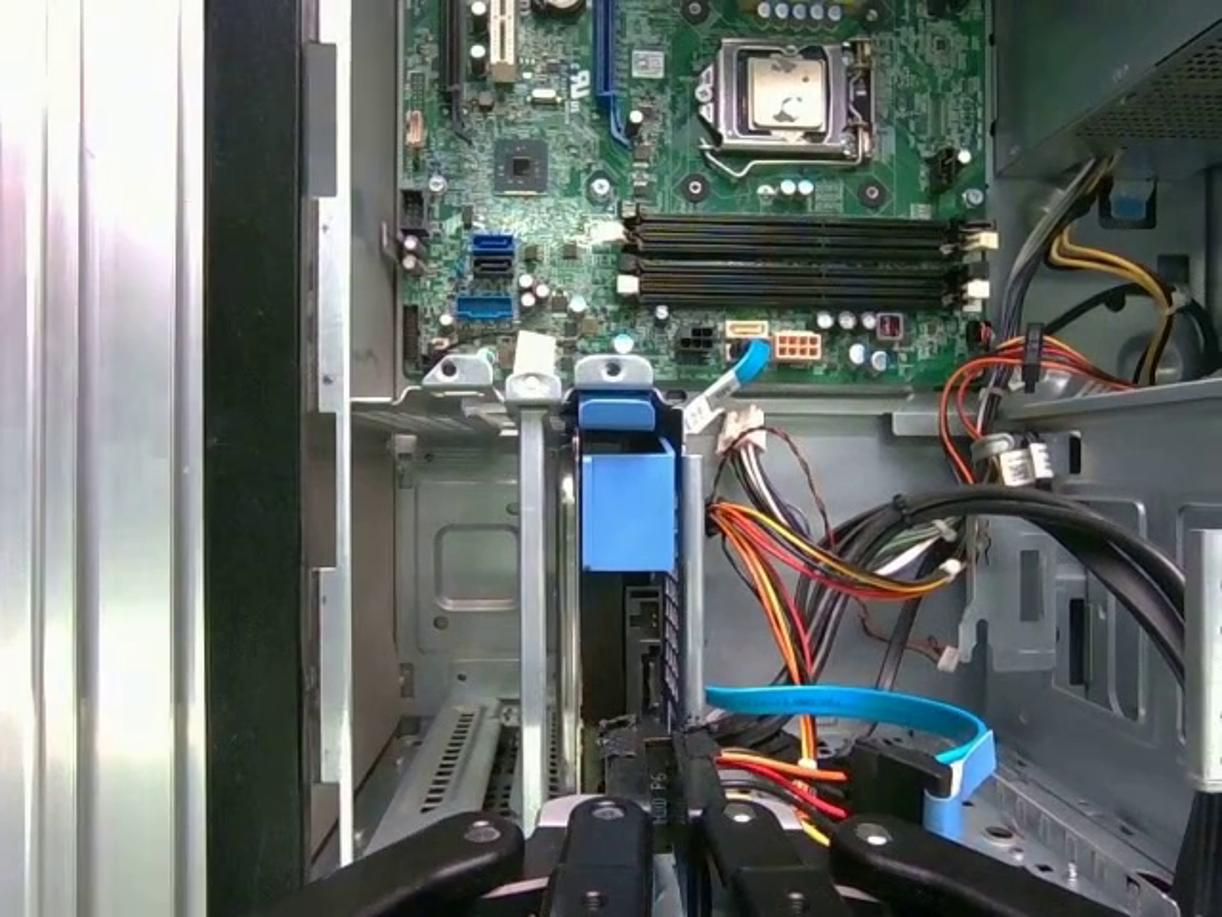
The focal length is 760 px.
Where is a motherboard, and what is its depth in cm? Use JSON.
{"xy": [673, 182], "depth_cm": 31.5}
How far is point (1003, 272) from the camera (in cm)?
32.9
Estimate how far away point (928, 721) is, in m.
0.186
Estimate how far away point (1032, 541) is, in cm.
28.0
